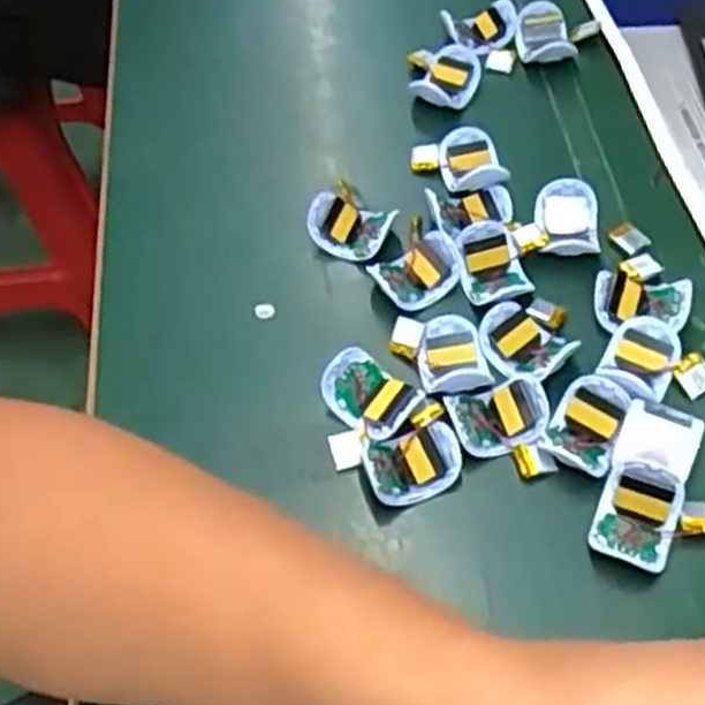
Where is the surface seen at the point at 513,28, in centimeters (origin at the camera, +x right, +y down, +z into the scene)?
(9.4, -19.0, 53.1)

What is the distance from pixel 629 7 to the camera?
1.766 feet

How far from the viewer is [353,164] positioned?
49.7 cm

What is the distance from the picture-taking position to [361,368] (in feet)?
1.351

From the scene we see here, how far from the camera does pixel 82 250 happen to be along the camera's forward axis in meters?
1.204

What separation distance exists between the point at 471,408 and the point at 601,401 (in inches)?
2.19

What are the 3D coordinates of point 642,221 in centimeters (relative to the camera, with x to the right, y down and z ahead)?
(14.5, -6.6, 45.7)

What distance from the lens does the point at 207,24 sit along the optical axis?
0.616 m

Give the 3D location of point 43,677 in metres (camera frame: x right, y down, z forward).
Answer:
(-0.108, 0.113, 0.331)

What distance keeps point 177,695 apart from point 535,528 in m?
0.194

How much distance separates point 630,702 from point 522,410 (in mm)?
177

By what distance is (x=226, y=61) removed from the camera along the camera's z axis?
1.914 ft

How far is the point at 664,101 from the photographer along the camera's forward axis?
19.44 inches

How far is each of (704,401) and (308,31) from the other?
0.321 meters

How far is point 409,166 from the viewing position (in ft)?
1.612

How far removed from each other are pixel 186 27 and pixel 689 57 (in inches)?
12.81

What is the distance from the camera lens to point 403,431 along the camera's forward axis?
39.9 centimetres

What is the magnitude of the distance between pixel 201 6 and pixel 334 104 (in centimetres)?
17.2
